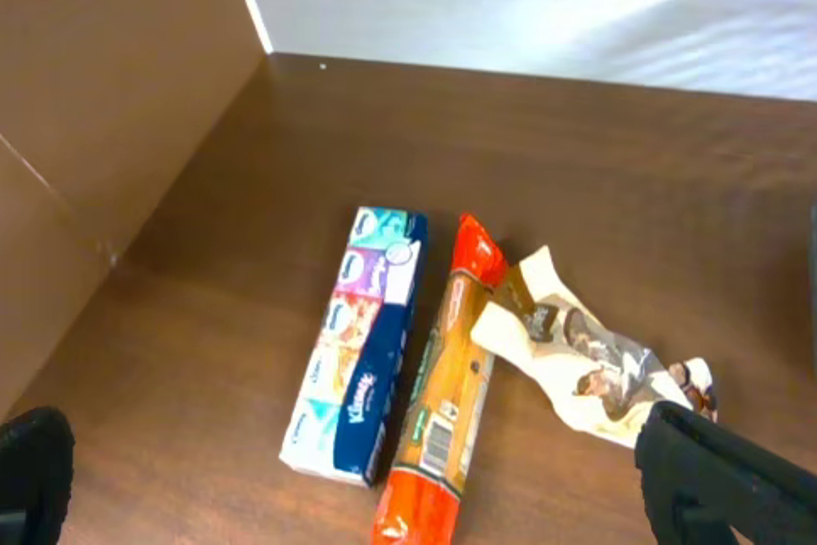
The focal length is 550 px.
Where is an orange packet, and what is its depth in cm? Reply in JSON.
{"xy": [420, 496], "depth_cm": 40.7}
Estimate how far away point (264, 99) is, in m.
0.82
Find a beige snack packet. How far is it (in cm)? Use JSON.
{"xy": [601, 374], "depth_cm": 45.4}
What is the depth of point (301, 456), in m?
0.45
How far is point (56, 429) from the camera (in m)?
0.09
